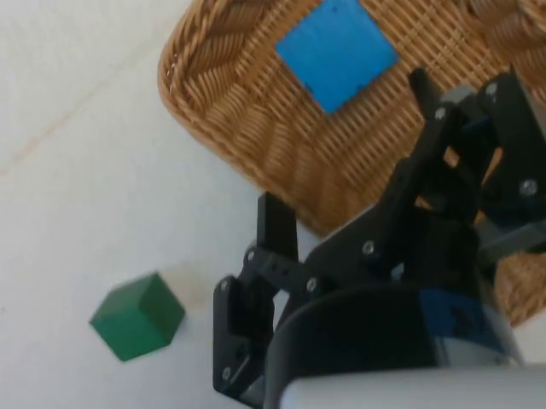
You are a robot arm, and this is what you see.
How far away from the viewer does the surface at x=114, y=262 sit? 45.5cm
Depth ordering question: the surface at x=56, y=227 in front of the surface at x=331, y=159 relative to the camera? Nope
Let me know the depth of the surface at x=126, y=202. 42.6cm
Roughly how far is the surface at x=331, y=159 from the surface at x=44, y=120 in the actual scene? 22.1cm
